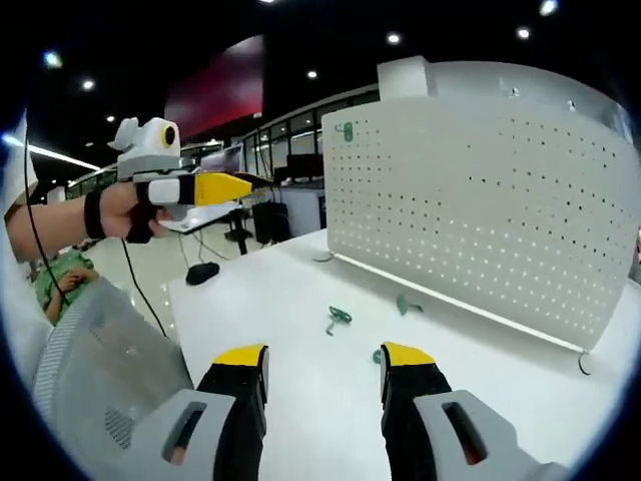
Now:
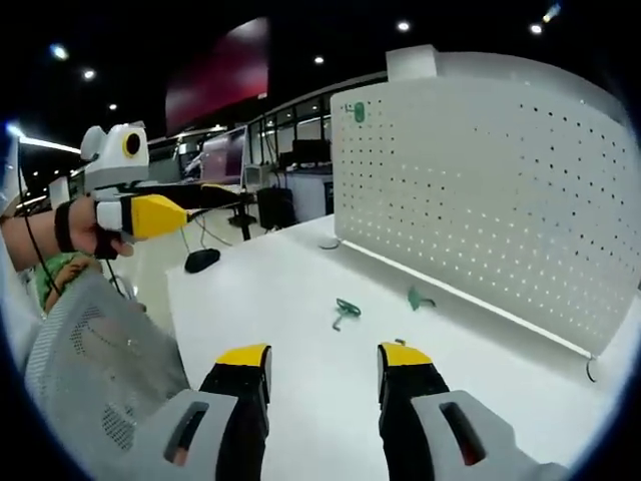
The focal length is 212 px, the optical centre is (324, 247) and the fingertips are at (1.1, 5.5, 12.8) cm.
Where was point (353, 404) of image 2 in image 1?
[345, 403]
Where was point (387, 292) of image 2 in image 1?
[376, 299]
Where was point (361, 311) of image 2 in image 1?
[352, 317]
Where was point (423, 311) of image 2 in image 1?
[410, 316]
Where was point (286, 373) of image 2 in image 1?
[283, 375]
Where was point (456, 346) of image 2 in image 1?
[442, 347]
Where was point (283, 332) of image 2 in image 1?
[280, 337]
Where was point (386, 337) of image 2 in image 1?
[381, 339]
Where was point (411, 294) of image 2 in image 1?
[399, 300]
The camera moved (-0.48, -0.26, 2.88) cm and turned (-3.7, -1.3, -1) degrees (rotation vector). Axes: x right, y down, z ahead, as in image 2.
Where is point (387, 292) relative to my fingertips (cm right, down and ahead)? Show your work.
Match in image 1: (376, 299)
Lens distortion: small
Corrected for the turn = (376, 299) rotated by (3.7, 1.3, 1) degrees = (380, 286)
Shift in x = 380 - 387 = -7 px, too small to triangulate
Depth: about 35.4 cm
Right of the camera: about 11.0 cm
Down from the camera: about 7.8 cm
Offset = (right, down, depth) - fingertips = (11.0, 7.8, 35.4) - (1.1, 5.5, 12.8) = (9.9, 2.3, 22.6) cm
If I closed now, would that point be between the fingertips? no
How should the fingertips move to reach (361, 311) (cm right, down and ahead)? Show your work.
Match in image 1: (352, 317)
Lens distortion: small
Corrected for the turn = (352, 317) rotated by (3.7, 1.3, 1) degrees = (355, 303)
Shift in y = 303 - 311 = -8 px, too small to triangulate
Depth: about 31.3 cm
Right of the camera: about 5.7 cm
Down from the camera: about 9.9 cm
Offset = (right, down, depth) - fingertips = (5.7, 9.9, 31.3) - (1.1, 5.5, 12.8) = (4.6, 4.4, 18.5) cm
If I closed now, would that point be between the fingertips? no
